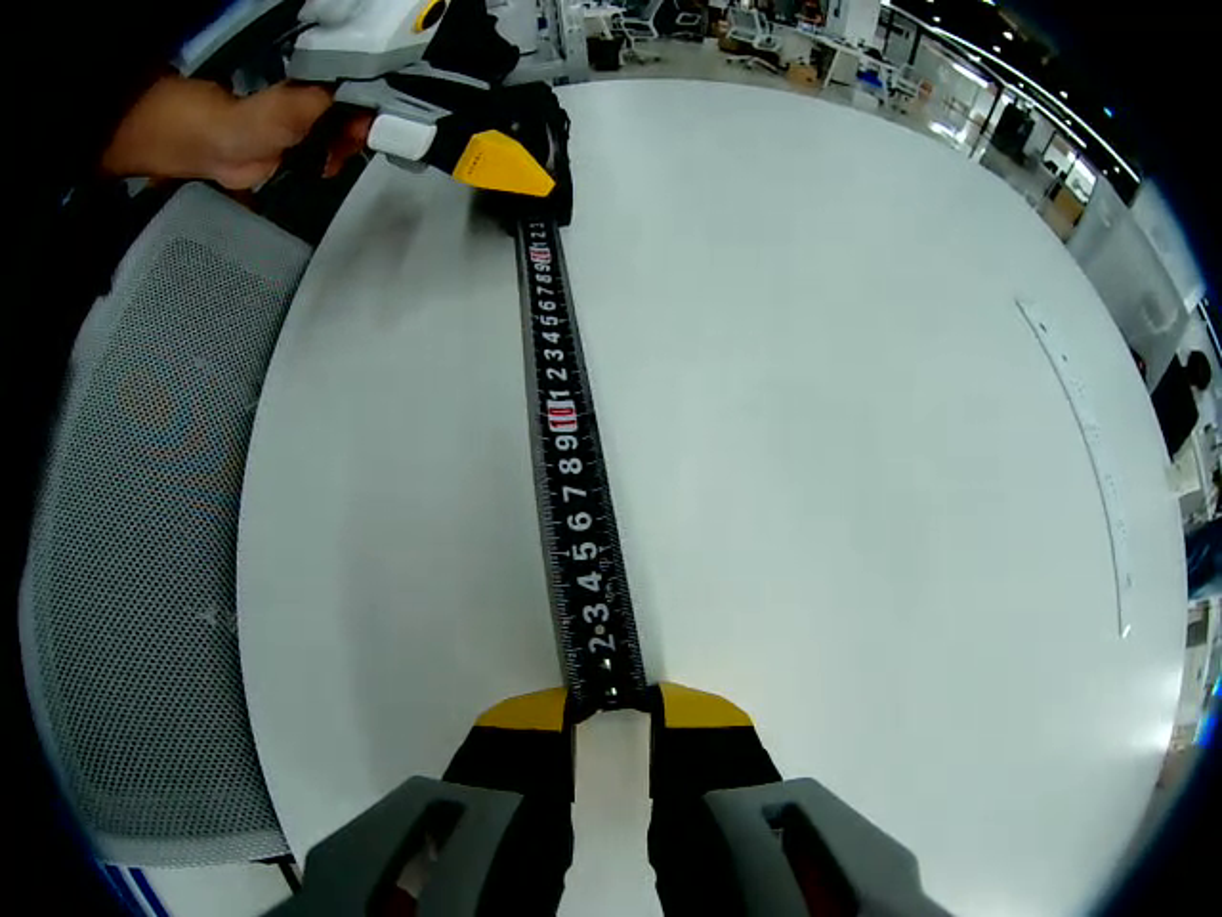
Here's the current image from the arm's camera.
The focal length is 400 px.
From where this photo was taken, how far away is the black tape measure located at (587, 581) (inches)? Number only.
4.5

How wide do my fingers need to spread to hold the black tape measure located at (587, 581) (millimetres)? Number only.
22

